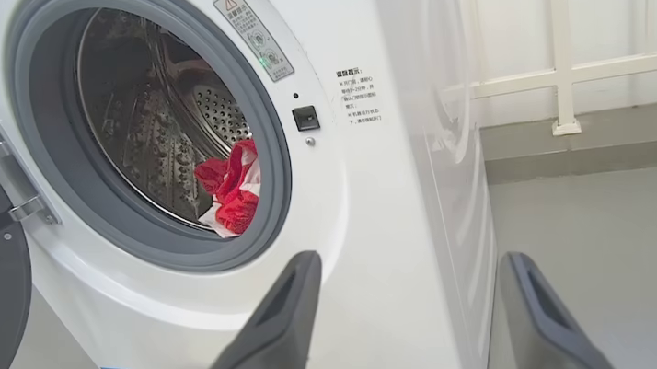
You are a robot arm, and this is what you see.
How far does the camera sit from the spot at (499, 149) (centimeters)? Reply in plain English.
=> Its depth is about 108.6 cm.
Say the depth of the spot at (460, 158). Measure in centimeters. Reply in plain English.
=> 54.8 cm or so.
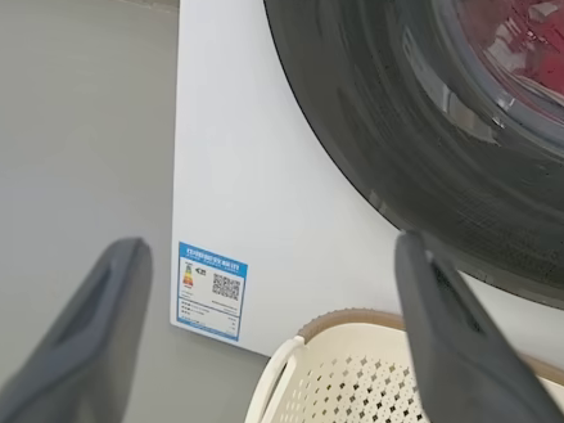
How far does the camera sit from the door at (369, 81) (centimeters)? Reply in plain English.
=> Its depth is about 37.3 cm.
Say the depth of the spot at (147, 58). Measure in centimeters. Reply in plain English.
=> 105.0 cm or so.
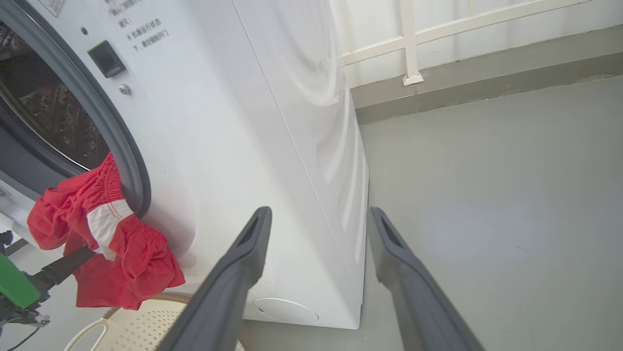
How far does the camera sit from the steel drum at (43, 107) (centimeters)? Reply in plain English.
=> Its depth is about 37.6 cm.
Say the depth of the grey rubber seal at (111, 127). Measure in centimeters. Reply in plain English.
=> 20.4 cm or so.
